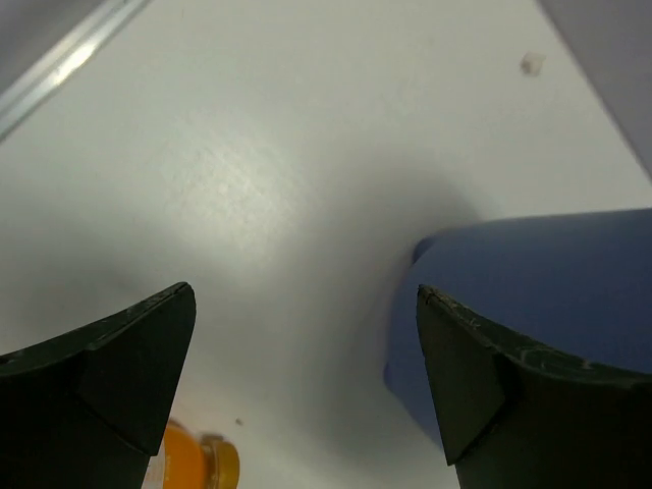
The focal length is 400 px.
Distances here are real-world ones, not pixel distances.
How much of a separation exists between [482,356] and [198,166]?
0.842ft

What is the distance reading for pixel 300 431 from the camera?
33.8cm

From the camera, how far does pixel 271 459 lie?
1.084 feet

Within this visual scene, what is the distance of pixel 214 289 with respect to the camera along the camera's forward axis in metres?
0.305

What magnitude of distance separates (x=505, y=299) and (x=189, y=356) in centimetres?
22.4

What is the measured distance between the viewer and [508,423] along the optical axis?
76 mm

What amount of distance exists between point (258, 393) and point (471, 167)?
0.928 feet

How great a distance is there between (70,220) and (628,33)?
50.4 centimetres

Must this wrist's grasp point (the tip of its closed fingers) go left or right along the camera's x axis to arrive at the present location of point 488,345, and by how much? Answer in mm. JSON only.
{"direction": "right", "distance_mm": 43}

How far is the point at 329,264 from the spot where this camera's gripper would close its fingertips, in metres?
0.189

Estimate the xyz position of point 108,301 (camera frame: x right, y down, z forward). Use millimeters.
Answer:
(-148, 37, 280)

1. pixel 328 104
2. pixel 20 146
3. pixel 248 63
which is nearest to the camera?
pixel 20 146

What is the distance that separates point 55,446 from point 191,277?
0.758 ft

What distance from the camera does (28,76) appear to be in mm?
273

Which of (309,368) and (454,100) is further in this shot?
(454,100)

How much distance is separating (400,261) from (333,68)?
174 millimetres

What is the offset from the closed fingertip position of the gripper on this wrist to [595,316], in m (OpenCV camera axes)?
(0.127, 0.013, 0.024)

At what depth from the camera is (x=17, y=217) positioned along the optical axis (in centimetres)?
25.8

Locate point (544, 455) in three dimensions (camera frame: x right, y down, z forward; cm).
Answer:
(3.8, 3.5, 6.6)

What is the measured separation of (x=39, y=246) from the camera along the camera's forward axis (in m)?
0.263

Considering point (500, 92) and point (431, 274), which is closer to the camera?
point (431, 274)

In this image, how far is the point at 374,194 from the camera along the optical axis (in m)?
0.348

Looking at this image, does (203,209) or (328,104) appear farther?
(328,104)

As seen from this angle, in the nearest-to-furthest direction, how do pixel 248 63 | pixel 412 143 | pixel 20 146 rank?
pixel 20 146 → pixel 248 63 → pixel 412 143

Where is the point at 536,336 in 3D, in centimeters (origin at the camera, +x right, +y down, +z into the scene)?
(10.5, 4.3, 19.1)

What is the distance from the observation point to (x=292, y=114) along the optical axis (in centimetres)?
31.8

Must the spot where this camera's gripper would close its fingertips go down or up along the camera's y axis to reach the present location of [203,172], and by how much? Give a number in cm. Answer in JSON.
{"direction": "up", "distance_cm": 7.3}
